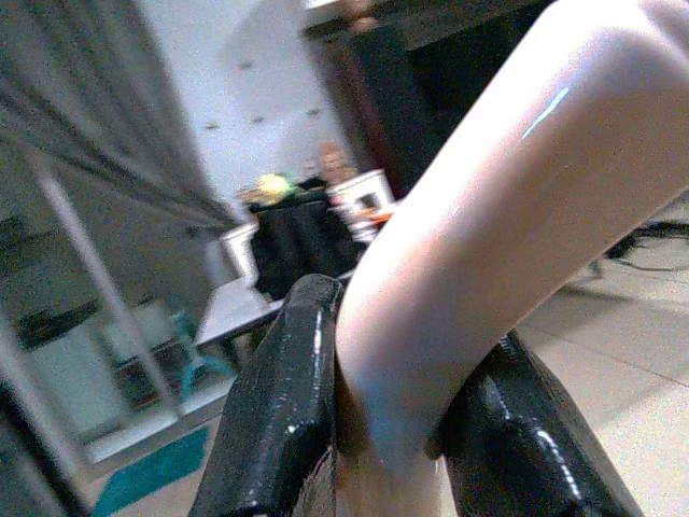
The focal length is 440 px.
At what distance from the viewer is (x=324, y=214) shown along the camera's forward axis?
99.0 centimetres

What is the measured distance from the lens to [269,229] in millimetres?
971

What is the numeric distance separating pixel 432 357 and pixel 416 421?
0.013 metres

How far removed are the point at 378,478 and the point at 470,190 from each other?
1.98 inches

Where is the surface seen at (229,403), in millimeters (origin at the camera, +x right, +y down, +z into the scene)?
(-16, 21, 61)

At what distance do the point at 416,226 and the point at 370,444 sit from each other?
0.036m

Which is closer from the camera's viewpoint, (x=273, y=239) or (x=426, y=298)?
(x=426, y=298)

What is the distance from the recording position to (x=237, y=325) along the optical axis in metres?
1.015

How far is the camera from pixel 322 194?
3.280 ft

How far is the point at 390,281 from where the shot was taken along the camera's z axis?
6.2 cm

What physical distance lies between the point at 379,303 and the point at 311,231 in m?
0.901

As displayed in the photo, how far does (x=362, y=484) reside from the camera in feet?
0.244

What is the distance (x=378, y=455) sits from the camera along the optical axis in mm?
71

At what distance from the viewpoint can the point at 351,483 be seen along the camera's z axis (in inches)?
2.92

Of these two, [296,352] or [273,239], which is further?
[273,239]

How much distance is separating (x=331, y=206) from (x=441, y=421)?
3.144 feet

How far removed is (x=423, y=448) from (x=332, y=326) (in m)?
0.025

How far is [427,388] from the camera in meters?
0.064

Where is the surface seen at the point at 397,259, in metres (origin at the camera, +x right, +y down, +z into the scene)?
(0.008, 0.001, 0.062)

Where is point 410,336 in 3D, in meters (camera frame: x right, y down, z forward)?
(0.009, 0.011, 0.061)

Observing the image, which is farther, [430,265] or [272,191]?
[272,191]
